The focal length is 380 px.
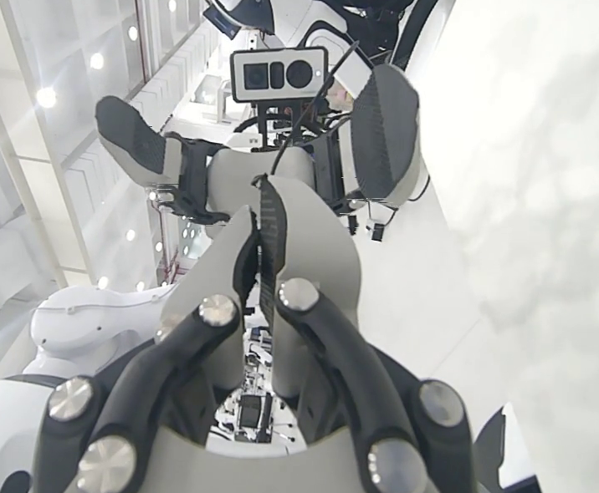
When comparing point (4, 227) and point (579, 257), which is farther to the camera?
point (4, 227)

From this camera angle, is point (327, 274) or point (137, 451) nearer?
point (137, 451)

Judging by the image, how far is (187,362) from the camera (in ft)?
0.256

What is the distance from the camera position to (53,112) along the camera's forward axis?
138.37 inches

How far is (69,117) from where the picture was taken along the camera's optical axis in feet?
12.204

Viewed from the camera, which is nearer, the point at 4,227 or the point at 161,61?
the point at 4,227

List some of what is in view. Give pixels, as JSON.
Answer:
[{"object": "black zip tie", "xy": [278, 160]}]

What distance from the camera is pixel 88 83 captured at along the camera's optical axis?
380.8 cm

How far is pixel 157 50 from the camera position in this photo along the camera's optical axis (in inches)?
175.98

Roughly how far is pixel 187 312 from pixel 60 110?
4.483 meters

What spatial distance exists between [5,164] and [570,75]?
173.98 inches

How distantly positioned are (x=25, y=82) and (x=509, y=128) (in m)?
3.739

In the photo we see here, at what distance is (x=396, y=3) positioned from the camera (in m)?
1.652

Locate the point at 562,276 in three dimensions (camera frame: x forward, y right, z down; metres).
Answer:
(0.230, 0.155, 0.015)

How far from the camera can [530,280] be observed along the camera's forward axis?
0.258 meters

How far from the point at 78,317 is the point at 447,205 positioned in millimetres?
507

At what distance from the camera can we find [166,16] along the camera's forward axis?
458.0 cm

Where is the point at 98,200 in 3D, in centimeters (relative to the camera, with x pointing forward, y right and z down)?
(423.0, -236.3, -56.6)
